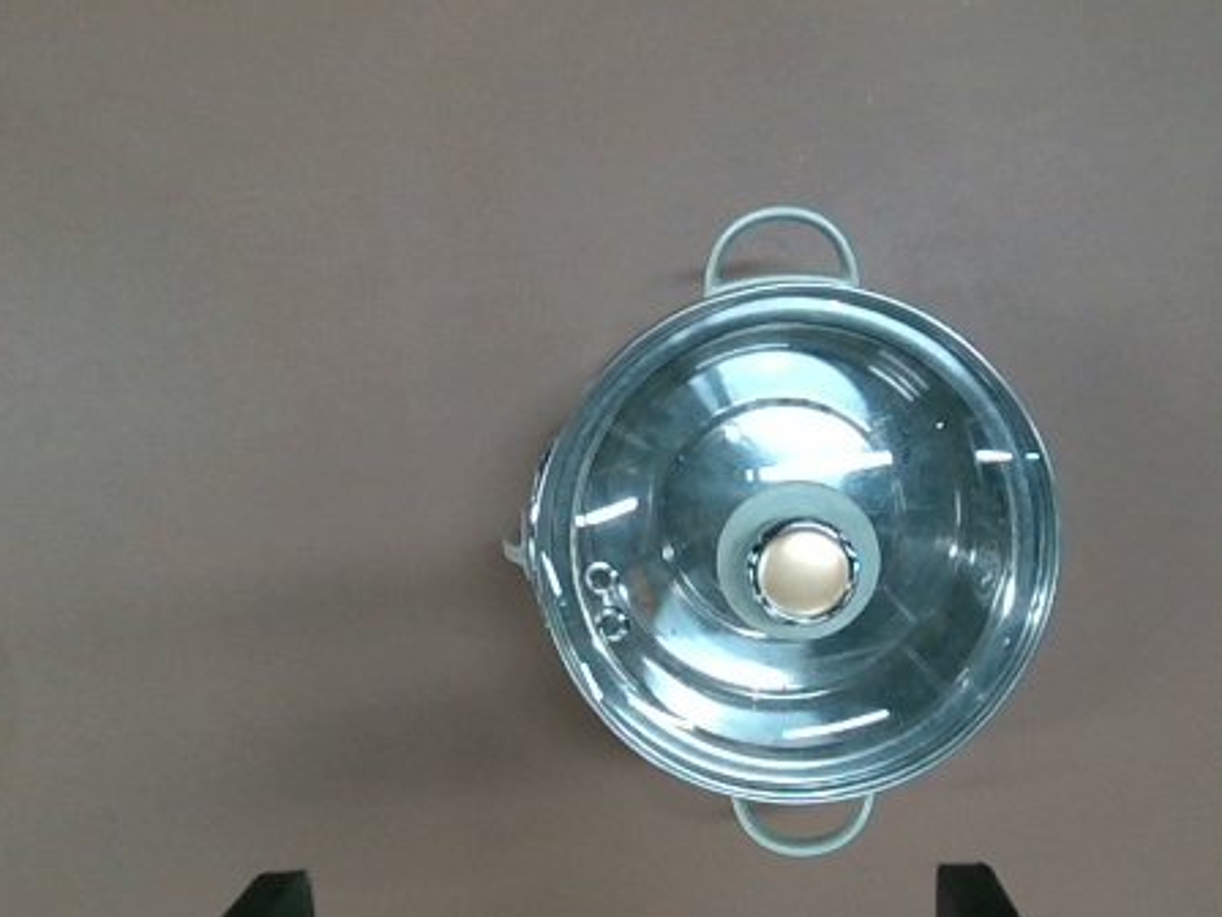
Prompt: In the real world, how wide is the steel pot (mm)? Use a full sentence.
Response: Edge to edge, the steel pot spans 239 mm.

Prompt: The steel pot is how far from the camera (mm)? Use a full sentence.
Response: Seen from the camera, the steel pot lies at a depth of 430 mm.

